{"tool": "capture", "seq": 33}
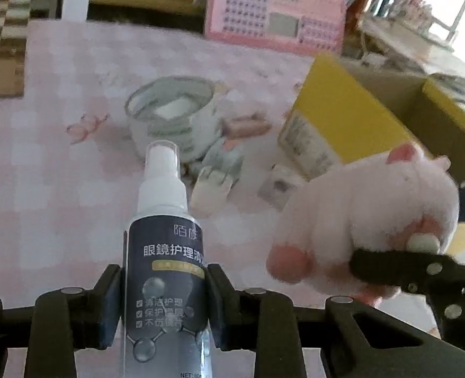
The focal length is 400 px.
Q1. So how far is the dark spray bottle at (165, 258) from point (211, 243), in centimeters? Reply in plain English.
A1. About 18.2cm apart.

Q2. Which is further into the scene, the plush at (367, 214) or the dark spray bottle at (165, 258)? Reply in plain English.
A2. Probably the plush.

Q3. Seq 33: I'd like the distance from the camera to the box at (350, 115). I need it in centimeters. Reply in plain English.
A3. The camera is 36.8cm from the box at (350, 115).

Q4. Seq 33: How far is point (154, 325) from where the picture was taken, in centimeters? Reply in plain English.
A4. Point (154, 325) sits about 12.2cm away.

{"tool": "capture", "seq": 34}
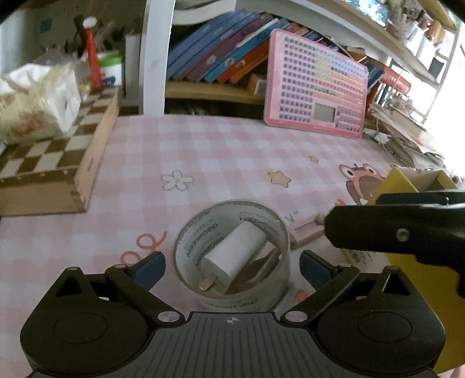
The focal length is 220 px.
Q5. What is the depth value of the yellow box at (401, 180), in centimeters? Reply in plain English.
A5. About 15.5cm.

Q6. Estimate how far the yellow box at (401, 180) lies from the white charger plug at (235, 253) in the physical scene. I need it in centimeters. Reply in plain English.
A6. Close to 16.3cm.

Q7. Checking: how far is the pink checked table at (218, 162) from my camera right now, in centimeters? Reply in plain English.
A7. 30.1cm, roughly.

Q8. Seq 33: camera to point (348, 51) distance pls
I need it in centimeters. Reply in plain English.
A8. About 84.4cm from the camera.

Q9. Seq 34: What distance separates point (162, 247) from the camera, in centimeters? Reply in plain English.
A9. Close to 19.4cm.

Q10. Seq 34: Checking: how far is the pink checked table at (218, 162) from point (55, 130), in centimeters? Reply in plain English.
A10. approx 22.8cm

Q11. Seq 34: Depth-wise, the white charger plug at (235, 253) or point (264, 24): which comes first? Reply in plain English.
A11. Going with the white charger plug at (235, 253).

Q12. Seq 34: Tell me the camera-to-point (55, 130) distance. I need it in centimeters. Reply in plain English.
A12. Estimated at 18.7cm.

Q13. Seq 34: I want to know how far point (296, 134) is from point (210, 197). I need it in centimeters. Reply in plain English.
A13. Best guess: 27.4cm.

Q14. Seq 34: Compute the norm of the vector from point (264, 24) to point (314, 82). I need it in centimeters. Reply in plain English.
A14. Best guess: 17.3cm.

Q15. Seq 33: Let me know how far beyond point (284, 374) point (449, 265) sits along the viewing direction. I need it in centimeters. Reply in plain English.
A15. Roughly 8.2cm farther from the camera.

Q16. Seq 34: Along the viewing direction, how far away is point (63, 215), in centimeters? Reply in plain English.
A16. It's roughly 18.5cm from the lens.

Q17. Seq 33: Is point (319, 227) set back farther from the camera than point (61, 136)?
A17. No.

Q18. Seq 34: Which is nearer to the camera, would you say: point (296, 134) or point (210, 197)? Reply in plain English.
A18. That's point (210, 197).

